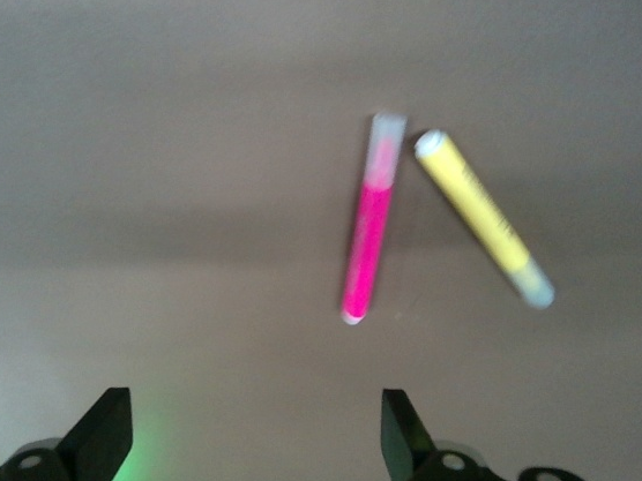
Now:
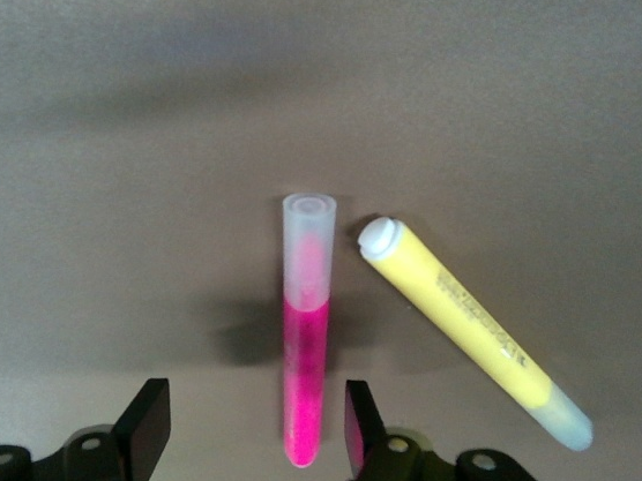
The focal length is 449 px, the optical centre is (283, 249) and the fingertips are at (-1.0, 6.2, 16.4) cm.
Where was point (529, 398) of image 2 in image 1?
[510, 265]
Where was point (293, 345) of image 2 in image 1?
[365, 217]
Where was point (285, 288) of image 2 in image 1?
[365, 175]
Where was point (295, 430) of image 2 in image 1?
[355, 287]
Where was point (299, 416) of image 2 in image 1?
[360, 276]
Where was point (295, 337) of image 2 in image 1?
[367, 210]
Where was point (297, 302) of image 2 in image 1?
[372, 184]
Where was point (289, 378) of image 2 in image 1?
[357, 245]
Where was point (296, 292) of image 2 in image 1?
[372, 177]
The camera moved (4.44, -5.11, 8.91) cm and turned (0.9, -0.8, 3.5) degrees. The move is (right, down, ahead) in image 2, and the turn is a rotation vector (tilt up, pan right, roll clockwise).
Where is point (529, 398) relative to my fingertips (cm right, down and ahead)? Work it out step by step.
Match in image 1: (510, 265)
Lens distortion: small
With the camera's turn undone = (510, 265) rotated by (-0.9, 0.8, -3.5) degrees = (519, 258)
Shift in y = 258 - 398 = -140 px
Pixels from centre = 258 - 249 = 9 px
Depth = (focal length * move down - pixels from centre * move ahead) / shift = (449 * (-5.11) - 9 * 8.91) / (-140) = (-2294.39 - 80.19) / (-140) = -2374.58 / (-140) = 17.0 cm
Right of the camera = (x - centre x) * depth / focal length = (529 - 283) * 17.0 / 449 = 9.3 cm
Down from the camera = (y - centre y) * depth / focal length = (398 - 249) * 17.0 / 449 = 5.6 cm
Offset = (right, down, depth) - fingertips = (9.3, 5.6, 17.0) - (-1.0, 6.2, 16.4) = (10.3, -0.6, 0.6) cm
Would closing now pinch that exact spot? no
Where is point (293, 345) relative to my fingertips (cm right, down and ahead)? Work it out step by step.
Match in image 1: (365, 217)
Lens distortion: small
With the camera's turn undone = (365, 217) rotated by (-0.9, 0.8, -3.5) degrees = (370, 219)
Shift in y = 219 - 345 = -126 px
Pixels from centre = 219 - 249 = -30 px
Depth = (focal length * move down - pixels from centre * move ahead) / shift = (449 * (-5.11) - (-30) * 8.91) / (-126) = (-2294.39 - (-267.3)) / (-126) = -2027.09 / (-126) = 16.1 cm
Right of the camera = (x - centre x) * depth / focal length = (293 - 283) * 16.1 / 449 = 0.4 cm
Down from the camera = (y - centre y) * depth / focal length = (345 - 249) * 16.1 / 449 = 3.4 cm
Offset = (right, down, depth) - fingertips = (0.4, 3.4, 16.1) - (-1.0, 6.2, 16.4) = (1.4, -2.8, -0.3) cm
Would closing now pinch that exact spot? no
